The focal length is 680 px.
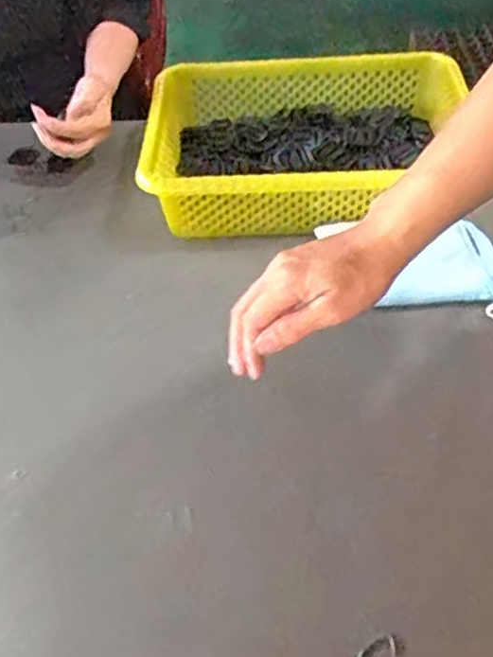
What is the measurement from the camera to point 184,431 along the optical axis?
57.2 centimetres

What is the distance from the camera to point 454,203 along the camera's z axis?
0.43m

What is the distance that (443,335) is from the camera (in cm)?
62.6

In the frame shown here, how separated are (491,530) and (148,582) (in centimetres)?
24.5

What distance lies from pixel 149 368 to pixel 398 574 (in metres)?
0.28

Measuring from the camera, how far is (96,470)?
0.55 metres

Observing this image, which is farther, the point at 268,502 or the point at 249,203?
the point at 249,203

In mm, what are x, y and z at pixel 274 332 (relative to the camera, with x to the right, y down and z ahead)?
(18, 3, 444)

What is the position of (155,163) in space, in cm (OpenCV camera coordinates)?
(-9.5, -17.3, 70.3)

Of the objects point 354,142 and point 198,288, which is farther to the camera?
point 354,142

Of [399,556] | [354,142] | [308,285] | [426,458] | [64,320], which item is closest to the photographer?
[308,285]

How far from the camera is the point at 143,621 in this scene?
469mm

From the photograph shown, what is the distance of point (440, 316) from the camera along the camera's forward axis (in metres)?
0.64

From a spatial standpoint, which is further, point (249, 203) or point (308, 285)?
point (249, 203)

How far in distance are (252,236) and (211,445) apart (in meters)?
0.26

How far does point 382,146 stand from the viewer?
0.79 m

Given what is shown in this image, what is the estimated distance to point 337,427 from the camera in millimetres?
570

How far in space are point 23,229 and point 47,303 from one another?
0.395ft

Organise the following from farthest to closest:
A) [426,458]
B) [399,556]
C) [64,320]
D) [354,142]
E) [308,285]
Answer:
1. [354,142]
2. [64,320]
3. [426,458]
4. [399,556]
5. [308,285]

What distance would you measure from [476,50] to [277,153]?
4.122 ft

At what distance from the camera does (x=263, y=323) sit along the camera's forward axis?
1.472 ft

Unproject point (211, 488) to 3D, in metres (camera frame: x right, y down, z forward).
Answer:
(-0.027, 0.124, 0.533)

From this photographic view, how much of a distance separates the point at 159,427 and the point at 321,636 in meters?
0.21
